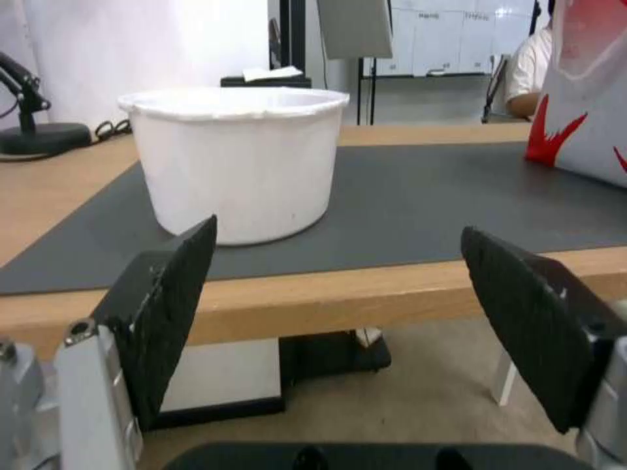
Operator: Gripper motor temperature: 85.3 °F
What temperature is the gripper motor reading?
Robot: 85.3 °F
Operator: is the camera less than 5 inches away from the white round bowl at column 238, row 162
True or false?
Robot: False
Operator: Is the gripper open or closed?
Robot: The gripper is open, with its two fingers well apart.
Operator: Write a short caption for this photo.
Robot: Robot gripper facing a table with a white tub
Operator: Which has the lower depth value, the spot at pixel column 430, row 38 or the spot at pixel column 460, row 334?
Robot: spot at pixel column 460, row 334
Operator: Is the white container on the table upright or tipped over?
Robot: The white container is upright.
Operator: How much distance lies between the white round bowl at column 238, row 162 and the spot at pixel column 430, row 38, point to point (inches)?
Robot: 121.6
